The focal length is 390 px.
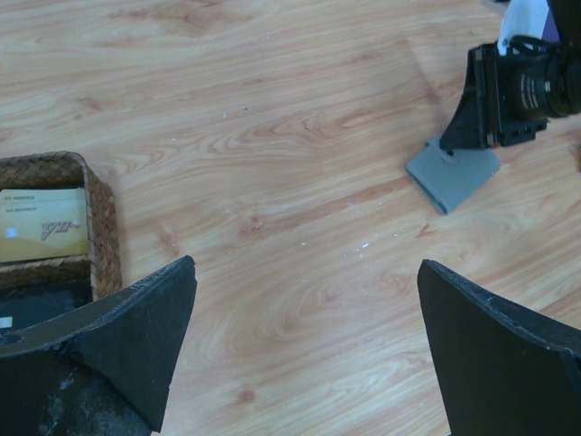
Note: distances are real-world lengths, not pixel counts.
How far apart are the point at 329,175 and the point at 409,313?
0.584ft

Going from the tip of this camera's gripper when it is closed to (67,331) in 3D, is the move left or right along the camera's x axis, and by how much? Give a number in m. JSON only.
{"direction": "left", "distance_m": 0.051}

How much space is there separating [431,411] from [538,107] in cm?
31.0

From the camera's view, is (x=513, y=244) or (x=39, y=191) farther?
(x=513, y=244)

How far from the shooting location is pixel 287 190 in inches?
17.39

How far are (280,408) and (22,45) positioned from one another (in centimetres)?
48.0

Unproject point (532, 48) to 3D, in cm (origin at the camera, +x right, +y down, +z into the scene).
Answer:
(22.4, -15.7, 35.0)

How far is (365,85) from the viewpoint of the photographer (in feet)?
1.63

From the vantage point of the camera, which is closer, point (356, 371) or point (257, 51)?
point (356, 371)

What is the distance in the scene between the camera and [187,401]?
1.206ft

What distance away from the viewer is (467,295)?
0.340 feet

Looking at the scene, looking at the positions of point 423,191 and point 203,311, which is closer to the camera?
point 203,311

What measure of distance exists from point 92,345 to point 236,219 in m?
0.35

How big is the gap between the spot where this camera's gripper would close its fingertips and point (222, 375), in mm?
274

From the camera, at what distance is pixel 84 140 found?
0.43m

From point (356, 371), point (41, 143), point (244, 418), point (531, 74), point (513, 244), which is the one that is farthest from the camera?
point (513, 244)

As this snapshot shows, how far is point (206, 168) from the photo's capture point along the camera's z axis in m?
0.44

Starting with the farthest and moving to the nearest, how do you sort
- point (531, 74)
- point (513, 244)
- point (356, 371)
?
point (513, 244) > point (356, 371) > point (531, 74)

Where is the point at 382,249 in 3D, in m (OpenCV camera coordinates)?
(0.104, 0.035, 0.436)

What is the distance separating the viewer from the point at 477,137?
15.96 inches

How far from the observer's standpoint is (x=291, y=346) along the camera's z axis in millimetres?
393

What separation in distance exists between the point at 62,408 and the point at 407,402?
15.36 inches

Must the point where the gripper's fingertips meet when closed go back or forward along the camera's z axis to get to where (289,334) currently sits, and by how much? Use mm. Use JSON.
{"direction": "forward", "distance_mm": 248}

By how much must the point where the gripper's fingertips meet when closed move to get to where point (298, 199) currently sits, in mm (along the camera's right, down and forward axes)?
(3, -40, 291)

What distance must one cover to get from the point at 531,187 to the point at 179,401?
0.48m

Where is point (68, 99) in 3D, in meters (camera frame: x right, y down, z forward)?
(-0.242, -0.130, 0.440)

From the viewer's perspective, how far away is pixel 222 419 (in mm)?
366
